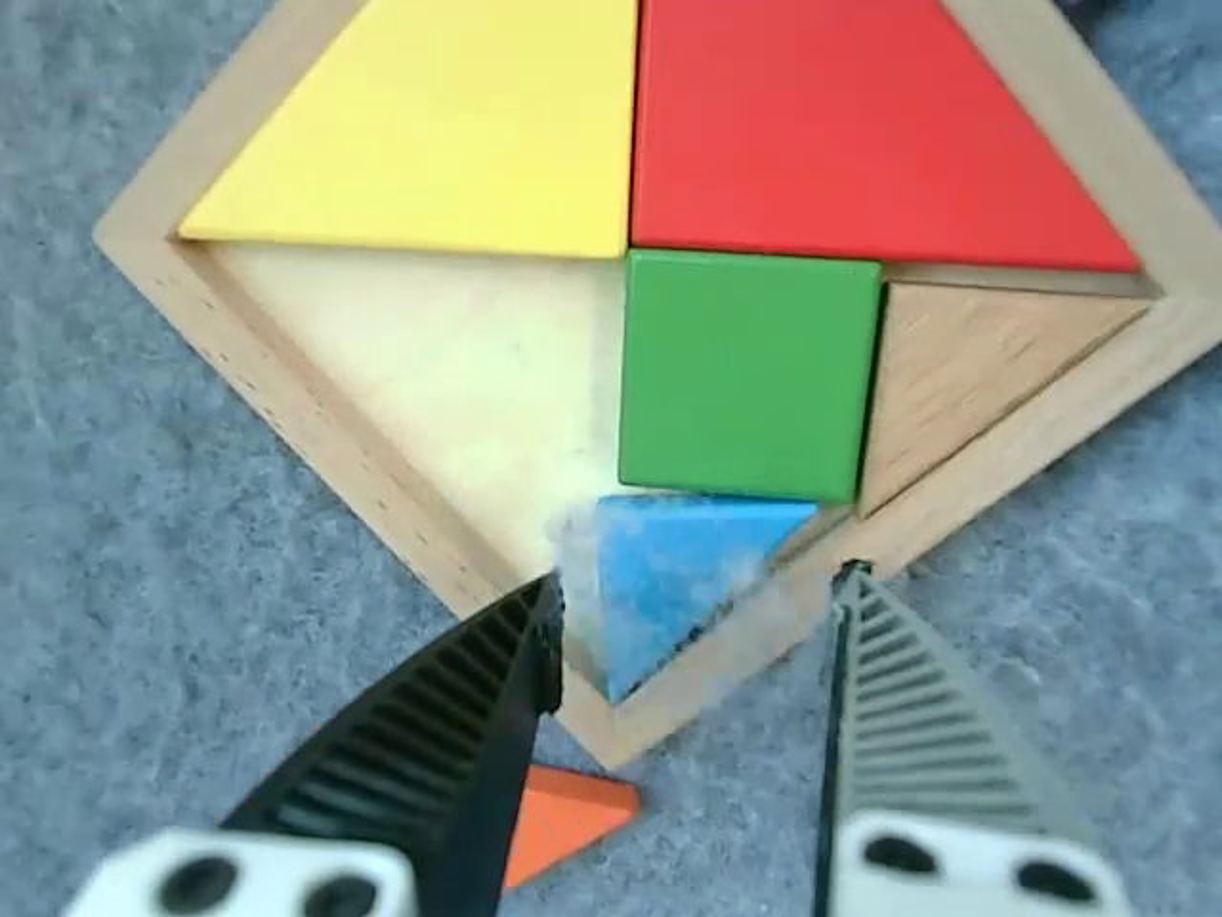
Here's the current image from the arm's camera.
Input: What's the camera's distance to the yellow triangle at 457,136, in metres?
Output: It's about 0.12 m away.
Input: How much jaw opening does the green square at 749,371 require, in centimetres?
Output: Roughly 4 cm.
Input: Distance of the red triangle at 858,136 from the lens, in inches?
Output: 4 in.
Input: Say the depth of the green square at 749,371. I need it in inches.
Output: Approximately 5 in.
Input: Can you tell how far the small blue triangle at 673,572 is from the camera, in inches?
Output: Its depth is about 5 in.
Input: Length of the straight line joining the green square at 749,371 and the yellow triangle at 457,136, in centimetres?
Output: I get 5 cm.
